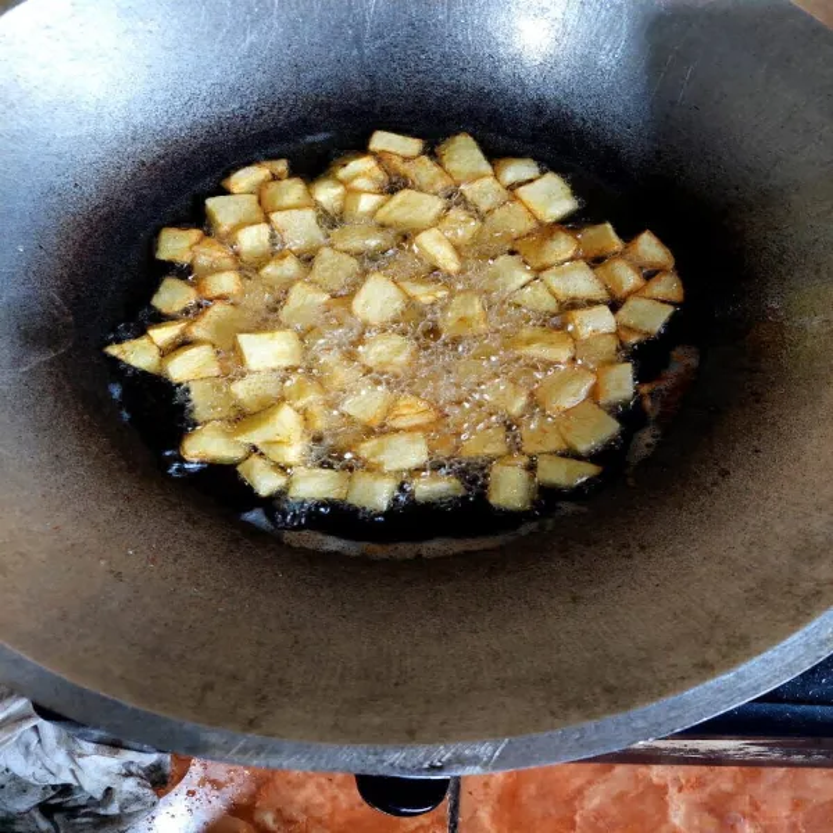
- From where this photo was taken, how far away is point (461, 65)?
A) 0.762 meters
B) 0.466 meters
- B) 0.466 meters
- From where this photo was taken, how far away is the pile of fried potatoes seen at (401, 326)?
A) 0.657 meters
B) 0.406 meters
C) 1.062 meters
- B) 0.406 meters
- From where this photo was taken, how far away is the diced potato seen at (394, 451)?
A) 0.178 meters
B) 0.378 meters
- B) 0.378 meters
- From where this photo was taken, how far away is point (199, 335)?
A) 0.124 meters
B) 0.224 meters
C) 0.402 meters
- C) 0.402 meters
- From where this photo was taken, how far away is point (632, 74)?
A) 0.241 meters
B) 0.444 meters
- B) 0.444 meters
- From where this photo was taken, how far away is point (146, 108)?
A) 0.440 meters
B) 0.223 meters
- A) 0.440 meters
